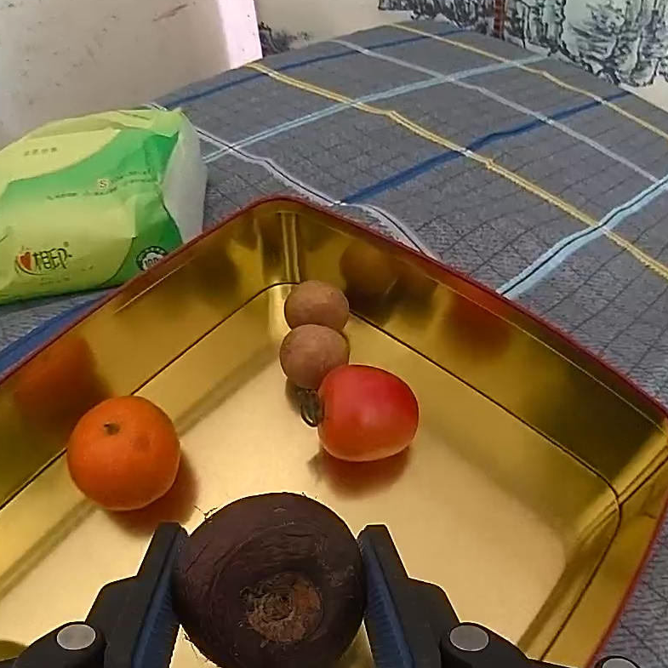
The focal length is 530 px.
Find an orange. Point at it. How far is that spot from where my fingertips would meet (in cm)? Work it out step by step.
Where the fingertips would meet: at (273, 544), depth ≈ 12.9 cm
Orange: at (123, 453), depth ≈ 15.8 cm
Ahead = object depth - fingertip depth = 15.8 - 12.9 = 2.9 cm
Right of the fingertips ≈ -4.6 cm
Down from the fingertips ≈ -2.0 cm
Straight-line distance = sqrt(ahead^2 + right^2 + down^2) = sqrt(2.9^2 + (-4.6)^2 + (-2.0)^2) = 5.8 cm
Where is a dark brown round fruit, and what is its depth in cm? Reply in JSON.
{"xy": [272, 590], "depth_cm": 9.9}
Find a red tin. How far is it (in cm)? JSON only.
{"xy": [642, 497], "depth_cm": 13.1}
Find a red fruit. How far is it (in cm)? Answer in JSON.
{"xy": [368, 412], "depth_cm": 16.0}
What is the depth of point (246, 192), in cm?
28.5
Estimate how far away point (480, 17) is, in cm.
52.1
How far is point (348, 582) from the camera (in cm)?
10.3
